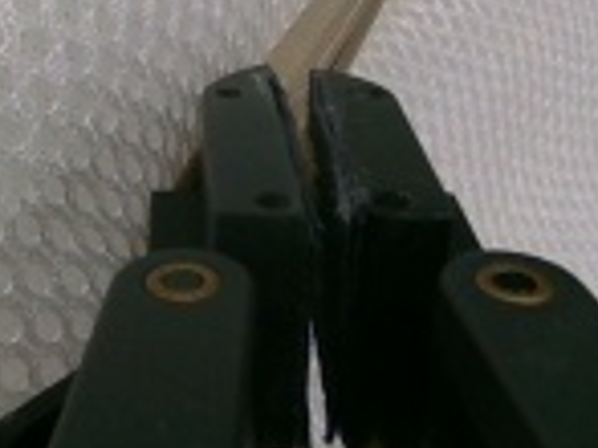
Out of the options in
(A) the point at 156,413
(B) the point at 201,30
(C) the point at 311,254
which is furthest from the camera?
(B) the point at 201,30

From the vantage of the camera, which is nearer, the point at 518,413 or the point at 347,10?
the point at 518,413

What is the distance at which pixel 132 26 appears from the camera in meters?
0.135

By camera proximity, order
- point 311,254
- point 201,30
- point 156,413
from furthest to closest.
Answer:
1. point 201,30
2. point 311,254
3. point 156,413

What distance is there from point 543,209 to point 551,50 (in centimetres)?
4.0

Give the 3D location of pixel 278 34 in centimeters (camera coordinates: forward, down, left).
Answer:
(16.2, -3.5, 0.4)

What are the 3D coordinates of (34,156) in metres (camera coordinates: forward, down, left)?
(0.125, -0.010, 0.038)

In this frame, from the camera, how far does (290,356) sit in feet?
0.274

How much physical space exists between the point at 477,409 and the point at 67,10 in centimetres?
8.8

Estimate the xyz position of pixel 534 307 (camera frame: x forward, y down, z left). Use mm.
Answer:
(72, 6, -18)

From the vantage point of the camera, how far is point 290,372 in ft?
0.274

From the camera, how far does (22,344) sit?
112mm

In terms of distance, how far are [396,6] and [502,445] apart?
0.405 feet

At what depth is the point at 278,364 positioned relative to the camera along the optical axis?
83 millimetres

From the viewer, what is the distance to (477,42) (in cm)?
18.0

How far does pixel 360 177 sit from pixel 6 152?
59 mm

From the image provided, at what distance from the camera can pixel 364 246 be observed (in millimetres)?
81

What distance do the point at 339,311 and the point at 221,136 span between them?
0.024m

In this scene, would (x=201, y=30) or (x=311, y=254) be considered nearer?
(x=311, y=254)

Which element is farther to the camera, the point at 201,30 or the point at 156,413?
the point at 201,30

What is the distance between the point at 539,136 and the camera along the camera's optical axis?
0.181 meters

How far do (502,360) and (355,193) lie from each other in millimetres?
24

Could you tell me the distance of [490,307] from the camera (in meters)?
0.072
